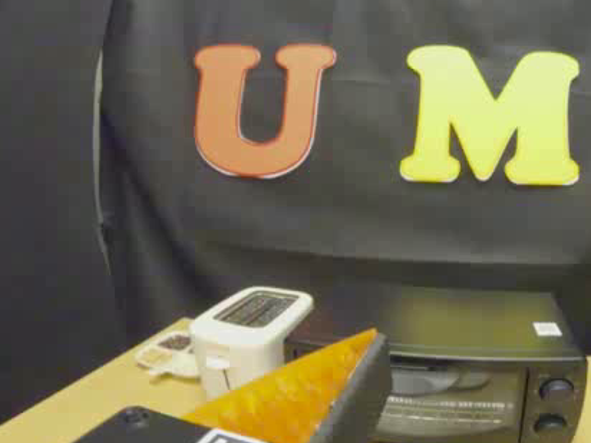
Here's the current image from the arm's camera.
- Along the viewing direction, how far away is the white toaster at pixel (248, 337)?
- Estimated at 56.2 cm.
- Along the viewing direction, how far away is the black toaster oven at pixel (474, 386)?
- Estimated at 43.5 cm.
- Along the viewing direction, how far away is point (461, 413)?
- Estimated at 45.6 cm.
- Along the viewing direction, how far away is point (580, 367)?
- Estimated at 38.3 cm.
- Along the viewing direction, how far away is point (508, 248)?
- Estimated at 78.5 cm.
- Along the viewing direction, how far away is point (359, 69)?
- Estimated at 89.7 cm.
